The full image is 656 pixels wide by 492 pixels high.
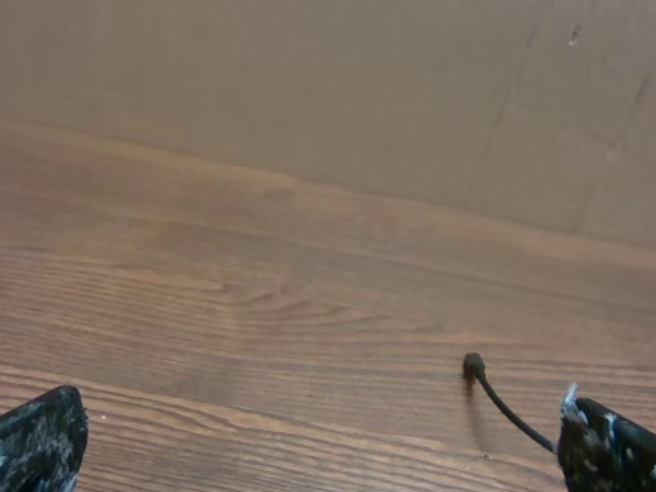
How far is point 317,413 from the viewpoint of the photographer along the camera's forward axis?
0.30 metres

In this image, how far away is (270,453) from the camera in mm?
274

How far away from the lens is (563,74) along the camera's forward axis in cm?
54.0

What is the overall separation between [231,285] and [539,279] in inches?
12.37

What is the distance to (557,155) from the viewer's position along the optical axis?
1.918 feet

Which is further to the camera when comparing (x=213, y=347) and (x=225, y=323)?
(x=225, y=323)

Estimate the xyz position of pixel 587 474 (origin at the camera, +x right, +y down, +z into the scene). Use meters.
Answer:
(0.046, 0.040, 0.085)

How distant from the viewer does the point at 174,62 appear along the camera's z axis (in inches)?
21.92

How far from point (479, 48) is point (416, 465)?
1.443 ft

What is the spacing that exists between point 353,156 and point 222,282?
0.27 m

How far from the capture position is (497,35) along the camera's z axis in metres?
0.53

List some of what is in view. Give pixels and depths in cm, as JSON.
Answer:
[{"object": "brown cardboard wall", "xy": [373, 78], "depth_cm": 55.3}]

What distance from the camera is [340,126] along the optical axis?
22.92 inches

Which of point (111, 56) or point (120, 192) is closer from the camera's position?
point (120, 192)

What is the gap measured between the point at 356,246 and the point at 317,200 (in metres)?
0.10

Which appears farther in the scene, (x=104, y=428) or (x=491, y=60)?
(x=491, y=60)

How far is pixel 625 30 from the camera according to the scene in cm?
51.5

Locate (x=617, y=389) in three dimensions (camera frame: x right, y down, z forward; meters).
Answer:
(0.226, 0.112, 0.376)
